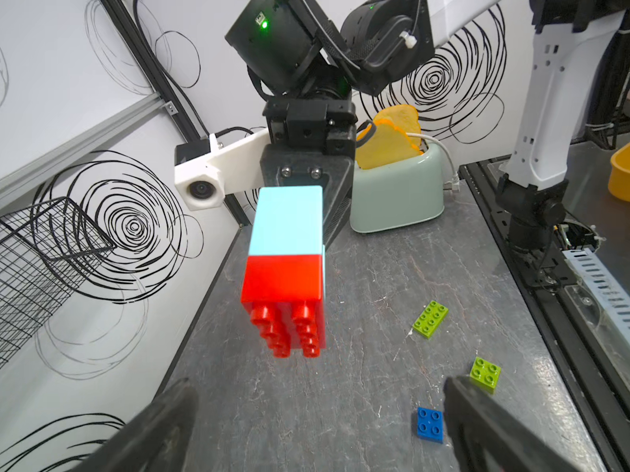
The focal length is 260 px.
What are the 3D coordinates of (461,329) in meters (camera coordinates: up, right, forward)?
(-0.149, 0.248, 0.441)

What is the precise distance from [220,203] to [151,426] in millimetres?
180

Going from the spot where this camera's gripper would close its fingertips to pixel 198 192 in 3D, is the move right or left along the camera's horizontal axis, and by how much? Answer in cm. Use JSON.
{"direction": "left", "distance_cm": 9.8}

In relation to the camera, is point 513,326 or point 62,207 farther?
point 62,207

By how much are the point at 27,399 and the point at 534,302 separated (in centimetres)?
82.9

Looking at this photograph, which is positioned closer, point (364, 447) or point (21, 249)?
point (364, 447)

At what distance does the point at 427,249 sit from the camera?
0.582 metres

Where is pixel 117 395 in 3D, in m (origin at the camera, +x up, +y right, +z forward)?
(-0.296, -0.391, 0.529)

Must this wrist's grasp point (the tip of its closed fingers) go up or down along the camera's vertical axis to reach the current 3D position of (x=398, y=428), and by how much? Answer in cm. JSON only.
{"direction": "down", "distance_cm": 20.9}

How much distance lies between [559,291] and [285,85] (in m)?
0.514

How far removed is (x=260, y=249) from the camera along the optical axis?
0.111 m

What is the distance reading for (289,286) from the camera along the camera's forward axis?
101 millimetres

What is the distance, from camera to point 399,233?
2.124 ft

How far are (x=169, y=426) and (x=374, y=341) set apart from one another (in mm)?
447

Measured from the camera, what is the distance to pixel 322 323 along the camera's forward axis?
0.114 metres

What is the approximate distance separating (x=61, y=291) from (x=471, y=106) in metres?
0.945

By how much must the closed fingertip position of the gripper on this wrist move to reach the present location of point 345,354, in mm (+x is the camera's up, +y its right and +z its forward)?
(-153, 54, 387)

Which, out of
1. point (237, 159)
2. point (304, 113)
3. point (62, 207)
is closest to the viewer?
point (304, 113)

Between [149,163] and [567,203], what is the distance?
38.08 inches

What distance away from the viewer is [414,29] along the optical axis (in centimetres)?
22.2

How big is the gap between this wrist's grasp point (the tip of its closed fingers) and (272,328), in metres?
0.027

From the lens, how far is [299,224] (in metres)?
0.116

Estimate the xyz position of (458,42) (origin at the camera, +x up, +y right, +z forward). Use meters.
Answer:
(0.399, 0.315, 0.577)

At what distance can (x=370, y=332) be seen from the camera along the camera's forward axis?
1.623 feet

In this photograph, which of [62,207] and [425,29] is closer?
[425,29]

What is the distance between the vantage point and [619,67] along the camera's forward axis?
0.537m

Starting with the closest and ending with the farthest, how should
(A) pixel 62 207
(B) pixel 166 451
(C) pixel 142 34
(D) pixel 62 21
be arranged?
(B) pixel 166 451 < (A) pixel 62 207 < (D) pixel 62 21 < (C) pixel 142 34
